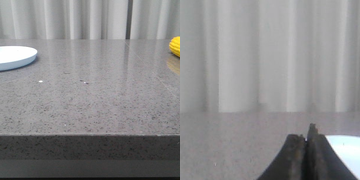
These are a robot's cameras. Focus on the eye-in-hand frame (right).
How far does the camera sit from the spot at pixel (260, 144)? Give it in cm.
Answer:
54.0 centimeters.
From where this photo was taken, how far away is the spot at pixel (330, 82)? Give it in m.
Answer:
0.763 meters.
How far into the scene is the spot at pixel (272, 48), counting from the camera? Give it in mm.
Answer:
757 millimeters.
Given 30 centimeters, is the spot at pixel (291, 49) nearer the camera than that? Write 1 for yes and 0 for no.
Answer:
0
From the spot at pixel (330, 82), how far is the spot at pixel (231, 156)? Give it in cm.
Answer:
37.8 centimeters.
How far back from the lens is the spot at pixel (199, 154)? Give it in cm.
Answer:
50.4 centimeters.
